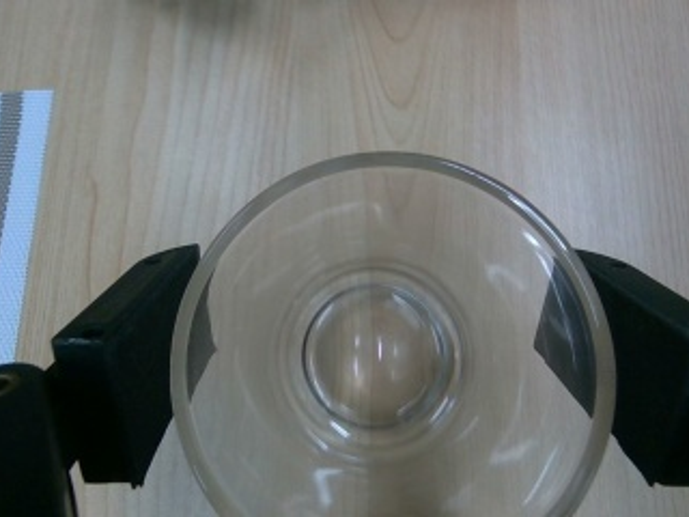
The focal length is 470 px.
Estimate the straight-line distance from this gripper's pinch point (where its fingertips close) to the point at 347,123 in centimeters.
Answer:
9.7

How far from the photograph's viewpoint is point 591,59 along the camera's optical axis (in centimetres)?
18.1

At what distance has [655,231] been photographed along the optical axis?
6.50 inches

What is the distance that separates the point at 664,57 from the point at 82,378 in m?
0.214

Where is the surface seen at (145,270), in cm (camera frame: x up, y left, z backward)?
(-0.2, 3.8, -8.7)

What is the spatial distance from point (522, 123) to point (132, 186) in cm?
16.0

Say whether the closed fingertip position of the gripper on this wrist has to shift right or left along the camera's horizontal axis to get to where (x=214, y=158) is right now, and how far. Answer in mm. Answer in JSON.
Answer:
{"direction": "left", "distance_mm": 62}

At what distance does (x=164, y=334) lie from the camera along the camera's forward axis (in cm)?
8.2

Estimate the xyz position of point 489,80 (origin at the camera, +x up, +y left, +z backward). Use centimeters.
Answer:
(7.0, -5.7, -18.4)

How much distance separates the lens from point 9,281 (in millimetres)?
194

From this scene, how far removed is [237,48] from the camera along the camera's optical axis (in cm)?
20.2

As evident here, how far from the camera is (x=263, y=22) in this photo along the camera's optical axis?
0.203 metres

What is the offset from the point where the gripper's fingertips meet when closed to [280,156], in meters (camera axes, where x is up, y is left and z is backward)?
(0.048, 0.033, -0.077)

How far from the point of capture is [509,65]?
7.26 inches

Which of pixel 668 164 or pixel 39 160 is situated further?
pixel 39 160

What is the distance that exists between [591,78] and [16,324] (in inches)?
9.87

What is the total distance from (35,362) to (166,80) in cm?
13.2

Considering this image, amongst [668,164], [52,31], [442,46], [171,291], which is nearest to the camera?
[171,291]

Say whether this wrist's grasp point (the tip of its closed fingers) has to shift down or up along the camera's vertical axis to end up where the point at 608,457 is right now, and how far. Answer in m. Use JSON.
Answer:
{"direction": "down", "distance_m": 0.058}

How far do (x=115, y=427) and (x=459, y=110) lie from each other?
16.2cm

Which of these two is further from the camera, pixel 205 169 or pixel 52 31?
pixel 52 31

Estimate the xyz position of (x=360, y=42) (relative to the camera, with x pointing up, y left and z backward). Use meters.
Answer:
(0.091, -0.007, -0.195)

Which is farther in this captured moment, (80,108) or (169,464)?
(80,108)

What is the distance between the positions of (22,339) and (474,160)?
196 millimetres

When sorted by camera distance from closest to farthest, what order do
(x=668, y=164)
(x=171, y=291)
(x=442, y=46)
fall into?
(x=171, y=291), (x=668, y=164), (x=442, y=46)

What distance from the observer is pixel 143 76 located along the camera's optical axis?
0.676 ft

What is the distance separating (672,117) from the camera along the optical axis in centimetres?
17.2
